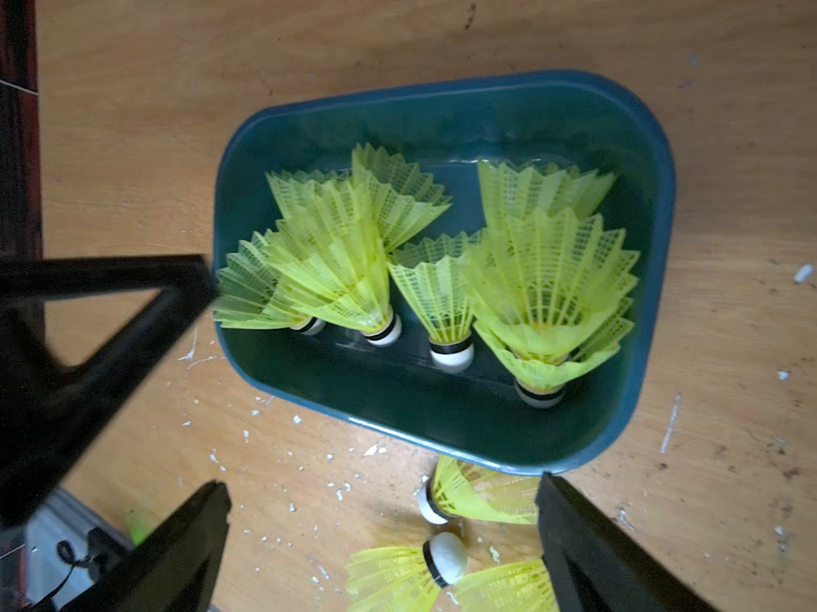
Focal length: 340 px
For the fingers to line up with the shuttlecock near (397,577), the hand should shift 0.6 in to the right.
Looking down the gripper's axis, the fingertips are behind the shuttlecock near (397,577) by 2.6 in.
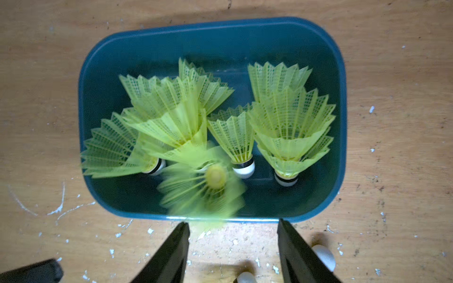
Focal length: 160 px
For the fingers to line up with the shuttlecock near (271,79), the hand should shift 1.6 in to the right.
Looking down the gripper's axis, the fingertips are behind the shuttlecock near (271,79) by 3.8 in.
